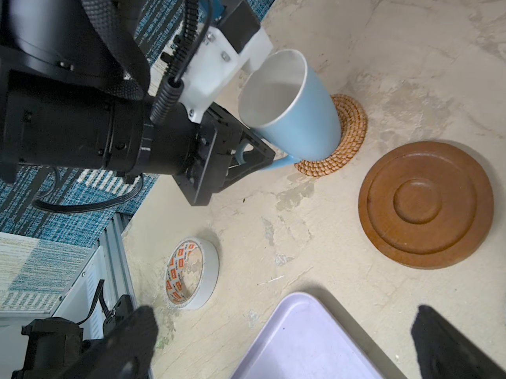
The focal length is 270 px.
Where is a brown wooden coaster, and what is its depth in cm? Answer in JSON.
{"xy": [427, 195], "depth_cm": 24.2}
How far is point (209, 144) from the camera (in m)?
0.198
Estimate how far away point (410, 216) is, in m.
0.245
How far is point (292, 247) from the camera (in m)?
0.314
